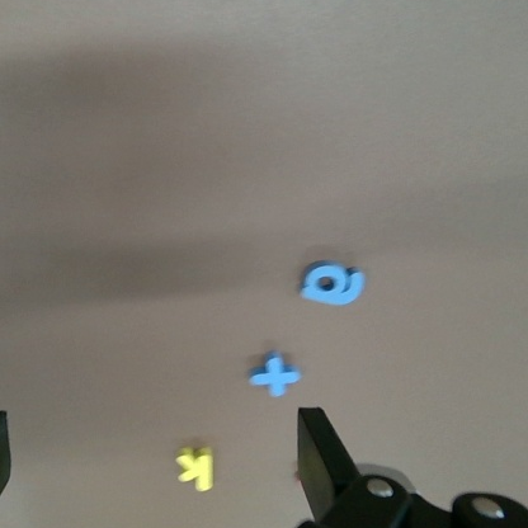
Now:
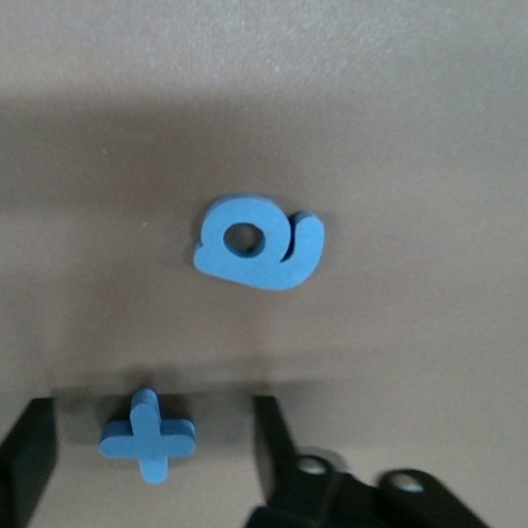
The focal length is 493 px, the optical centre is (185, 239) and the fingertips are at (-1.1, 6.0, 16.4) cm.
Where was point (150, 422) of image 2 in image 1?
[276, 366]
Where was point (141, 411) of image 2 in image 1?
[272, 362]
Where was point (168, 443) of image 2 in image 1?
[285, 376]
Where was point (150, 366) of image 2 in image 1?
[275, 340]
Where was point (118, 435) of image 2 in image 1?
[259, 374]
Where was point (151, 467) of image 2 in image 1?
[276, 388]
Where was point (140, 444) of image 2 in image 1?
[270, 377]
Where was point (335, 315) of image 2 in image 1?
[368, 313]
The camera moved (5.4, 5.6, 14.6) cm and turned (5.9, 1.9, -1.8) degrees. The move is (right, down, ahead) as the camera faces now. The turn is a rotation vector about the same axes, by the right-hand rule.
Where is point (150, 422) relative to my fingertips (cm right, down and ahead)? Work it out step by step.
In image 1: (276, 366)
Lens distortion: small
Corrected for the turn = (276, 366) rotated by (-5.9, -1.9, 1.8) degrees = (257, 424)
Parallax in x = 257 - 150 = 107 px
Pixels from centre = 257 - 185 = 72 px
Depth = (focal length * move right - pixels from centre * move ahead) / parallax = (493 * 5.4 - 72 * 14.6) / 107 = (2662.2 - 1051.2) / 107 = 1611 / 107 = 15.1 cm
Right of the camera = (x - centre x) * depth / focal length = (150 - 185) * 15.1 / 493 = -1.1 cm
Down from the camera = (y - centre y) * depth / focal length = (422 - 239) * 15.1 / 493 = 5.6 cm
Offset = (right, down, depth) - fingertips = (-1.1, 5.6, 15.1) - (-1.1, 6.0, 16.4) = (0.0, -0.4, -1.3) cm
Between the fingers? yes
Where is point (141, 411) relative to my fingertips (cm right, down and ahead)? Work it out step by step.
In image 1: (272, 362)
Lens distortion: small
Corrected for the turn = (272, 362) rotated by (-5.9, -1.9, 1.8) degrees = (253, 419)
Parallax in x = 253 - 141 = 112 px
Pixels from centre = 253 - 185 = 68 px
Depth = (focal length * move right - pixels from centre * move ahead) / parallax = (493 * 5.4 - 68 * 14.6) / 112 = (2662.2 - 992.8) / 112 = 1669.4 / 112 = 14.9 cm
Right of the camera = (x - centre x) * depth / focal length = (141 - 185) * 14.9 / 493 = -1.3 cm
Down from the camera = (y - centre y) * depth / focal length = (411 - 239) * 14.9 / 493 = 5.2 cm
Offset = (right, down, depth) - fingertips = (-1.3, 5.2, 14.9) - (-1.1, 6.0, 16.4) = (-0.2, -0.8, -1.5) cm
Between the fingers? yes
